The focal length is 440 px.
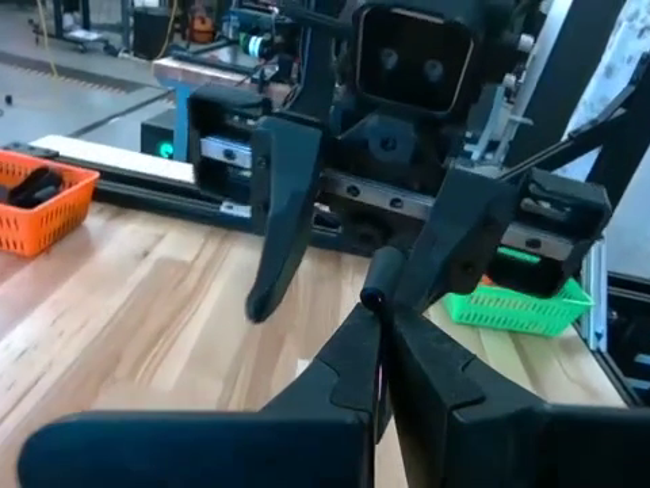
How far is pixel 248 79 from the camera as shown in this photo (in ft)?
4.98

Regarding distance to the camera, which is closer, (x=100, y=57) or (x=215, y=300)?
(x=215, y=300)

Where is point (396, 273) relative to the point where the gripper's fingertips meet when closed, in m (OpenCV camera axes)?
(0.008, -0.011, 0.032)

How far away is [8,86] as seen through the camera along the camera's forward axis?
3.64 metres

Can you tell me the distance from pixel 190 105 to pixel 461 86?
0.376 ft

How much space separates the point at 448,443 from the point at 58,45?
6.50 meters

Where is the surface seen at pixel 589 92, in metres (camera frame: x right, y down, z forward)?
(1.917, -1.093, 3.076)

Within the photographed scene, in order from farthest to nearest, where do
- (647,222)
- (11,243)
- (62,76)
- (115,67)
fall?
(115,67), (62,76), (647,222), (11,243)

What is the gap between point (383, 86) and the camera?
7.13 inches

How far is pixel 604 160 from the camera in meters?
0.49

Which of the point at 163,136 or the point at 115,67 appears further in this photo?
the point at 115,67

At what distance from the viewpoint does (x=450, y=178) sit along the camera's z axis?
0.531 feet

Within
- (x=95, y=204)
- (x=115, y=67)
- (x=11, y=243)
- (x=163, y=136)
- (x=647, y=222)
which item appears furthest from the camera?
(x=115, y=67)

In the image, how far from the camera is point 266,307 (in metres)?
0.14

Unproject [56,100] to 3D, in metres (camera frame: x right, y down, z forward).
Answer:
(-2.154, -1.147, 3.600)

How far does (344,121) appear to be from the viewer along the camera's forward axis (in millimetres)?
190

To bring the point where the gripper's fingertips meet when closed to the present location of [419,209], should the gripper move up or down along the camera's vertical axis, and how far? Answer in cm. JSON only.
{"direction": "up", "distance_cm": 3.5}

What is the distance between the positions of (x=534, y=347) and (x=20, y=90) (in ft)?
14.38

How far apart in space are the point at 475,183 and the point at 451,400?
0.12m

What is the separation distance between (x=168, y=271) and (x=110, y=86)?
455.2 centimetres

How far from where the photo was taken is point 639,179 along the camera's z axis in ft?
8.24

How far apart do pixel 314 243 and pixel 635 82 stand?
39.7 cm

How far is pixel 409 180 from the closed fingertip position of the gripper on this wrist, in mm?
96

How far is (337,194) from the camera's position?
0.653 ft

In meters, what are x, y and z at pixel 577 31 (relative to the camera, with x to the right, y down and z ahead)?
(1.882, -1.579, 3.169)

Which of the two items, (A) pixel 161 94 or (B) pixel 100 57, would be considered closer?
(A) pixel 161 94

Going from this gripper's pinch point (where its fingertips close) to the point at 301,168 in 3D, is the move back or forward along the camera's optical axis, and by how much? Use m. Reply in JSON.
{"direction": "forward", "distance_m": 0.061}
